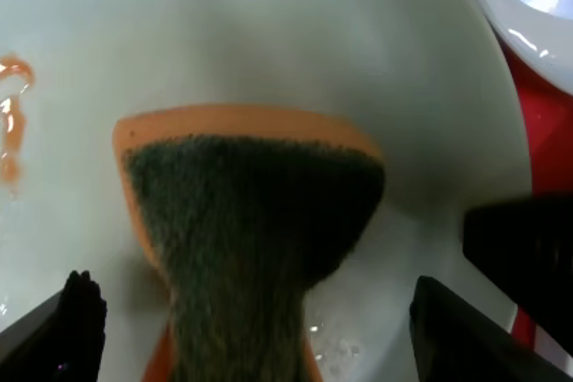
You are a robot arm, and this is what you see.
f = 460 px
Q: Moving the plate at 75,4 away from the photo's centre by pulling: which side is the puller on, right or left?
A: Left
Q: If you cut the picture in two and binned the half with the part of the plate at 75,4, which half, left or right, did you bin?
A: Left
